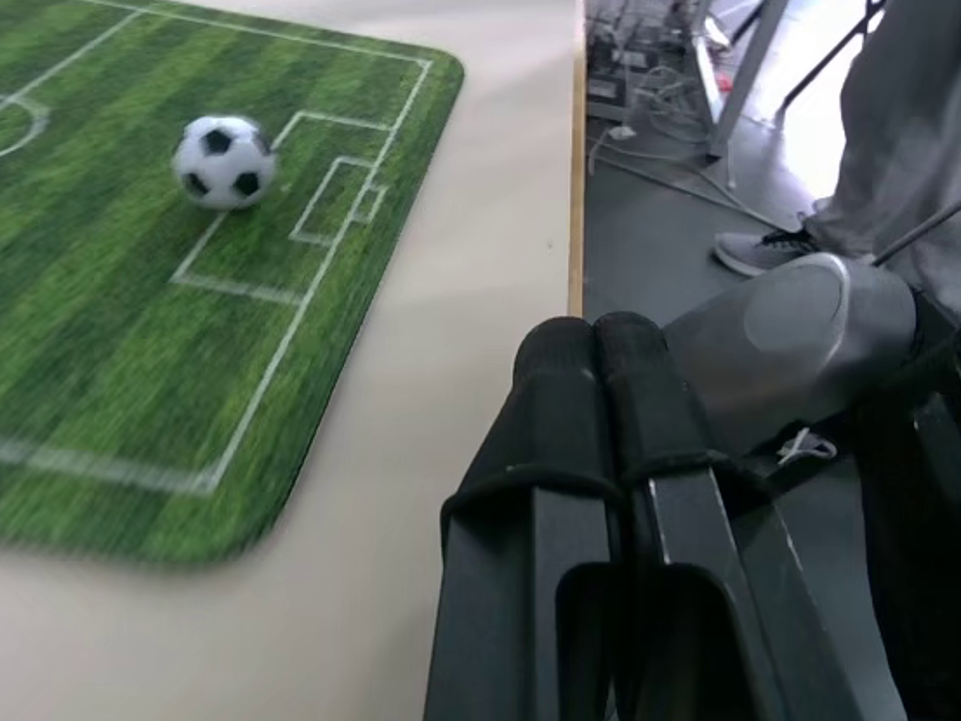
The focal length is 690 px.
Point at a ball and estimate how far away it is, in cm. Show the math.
Position in the image: (223, 164)
Edges: (224, 117), (224, 209)
Span in the image = 209 − 117 = 92 px
Real span ≈ 2.3 cm
Distance from the camera = focal length × real span ÷ span in the image = 690 × 2.3 ÷ 92 = 17.2 cm
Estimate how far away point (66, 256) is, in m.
0.163
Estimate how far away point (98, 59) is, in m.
0.233
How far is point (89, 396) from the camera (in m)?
0.135
